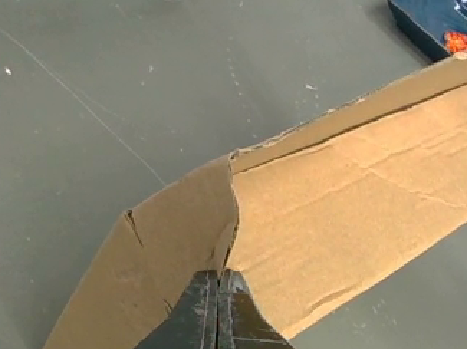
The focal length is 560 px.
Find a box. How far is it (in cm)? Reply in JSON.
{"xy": [318, 211], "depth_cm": 20.9}
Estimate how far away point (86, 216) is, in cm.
37.1
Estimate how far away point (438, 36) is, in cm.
64.8
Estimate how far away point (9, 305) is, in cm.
32.5
